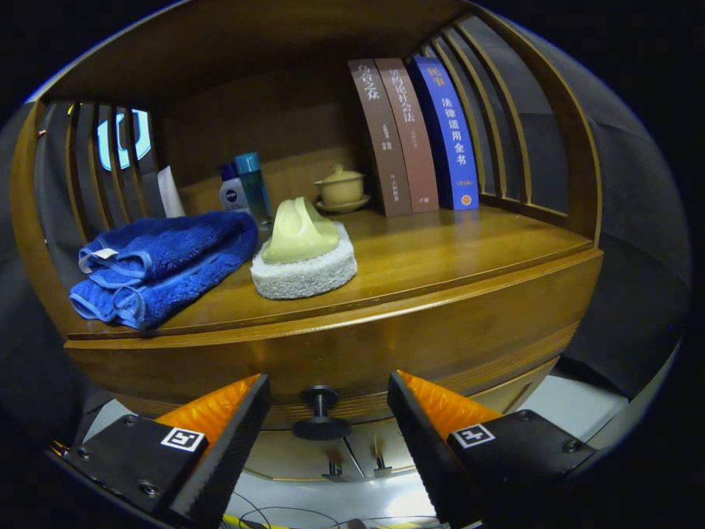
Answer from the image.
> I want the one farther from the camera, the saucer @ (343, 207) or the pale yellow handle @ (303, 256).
the saucer
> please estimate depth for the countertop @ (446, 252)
7.3 inches
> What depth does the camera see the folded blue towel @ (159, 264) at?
5.8 inches
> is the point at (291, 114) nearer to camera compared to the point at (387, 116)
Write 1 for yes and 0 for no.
0
